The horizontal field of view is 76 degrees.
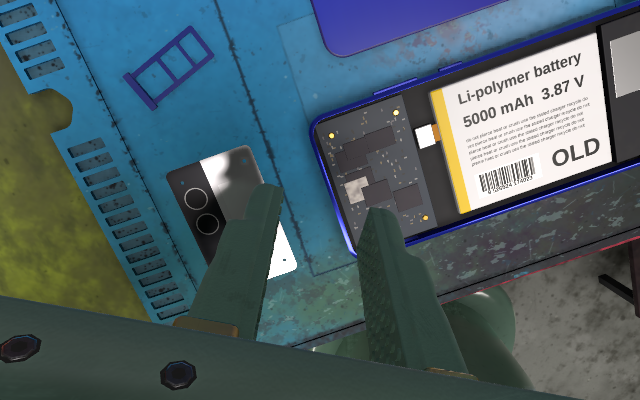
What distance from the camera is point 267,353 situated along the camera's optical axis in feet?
0.20

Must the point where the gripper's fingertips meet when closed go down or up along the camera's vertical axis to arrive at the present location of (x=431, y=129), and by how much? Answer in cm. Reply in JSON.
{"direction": "up", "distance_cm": 4.0}

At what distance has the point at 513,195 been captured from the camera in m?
0.20

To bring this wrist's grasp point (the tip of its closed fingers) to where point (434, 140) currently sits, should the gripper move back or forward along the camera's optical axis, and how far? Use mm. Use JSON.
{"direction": "forward", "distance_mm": 37}

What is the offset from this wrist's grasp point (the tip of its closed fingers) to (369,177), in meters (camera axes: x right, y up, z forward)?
(0.023, 0.018, 0.040)

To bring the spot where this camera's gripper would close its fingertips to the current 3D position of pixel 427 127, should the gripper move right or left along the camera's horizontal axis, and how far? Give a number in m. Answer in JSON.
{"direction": "right", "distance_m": 0.049}

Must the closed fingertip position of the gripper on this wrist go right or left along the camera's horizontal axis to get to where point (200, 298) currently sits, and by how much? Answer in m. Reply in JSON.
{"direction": "left", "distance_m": 0.026}

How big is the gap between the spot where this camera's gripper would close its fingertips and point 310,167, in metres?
0.05

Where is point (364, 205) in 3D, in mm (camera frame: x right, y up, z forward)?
(22, -3, 197)

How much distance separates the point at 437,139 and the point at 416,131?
1.1cm

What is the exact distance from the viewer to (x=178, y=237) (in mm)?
199

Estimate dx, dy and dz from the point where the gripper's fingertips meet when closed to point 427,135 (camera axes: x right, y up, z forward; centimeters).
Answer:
(4.9, 3.7, 3.6)

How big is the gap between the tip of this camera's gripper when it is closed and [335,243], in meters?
0.06

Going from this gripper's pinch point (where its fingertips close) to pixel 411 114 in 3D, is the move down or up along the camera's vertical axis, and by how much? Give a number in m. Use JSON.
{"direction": "up", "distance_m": 0.047}

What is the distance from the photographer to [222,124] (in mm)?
185

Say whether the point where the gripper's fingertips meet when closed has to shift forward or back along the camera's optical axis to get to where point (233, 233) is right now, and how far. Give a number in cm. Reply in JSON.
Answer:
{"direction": "back", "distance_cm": 4.1}

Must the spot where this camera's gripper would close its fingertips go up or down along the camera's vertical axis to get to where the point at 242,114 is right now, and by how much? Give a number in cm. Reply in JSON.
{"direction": "up", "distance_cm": 4.6}

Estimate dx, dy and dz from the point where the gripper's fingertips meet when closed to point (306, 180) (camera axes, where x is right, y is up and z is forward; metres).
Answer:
(-0.007, 0.017, 0.044)
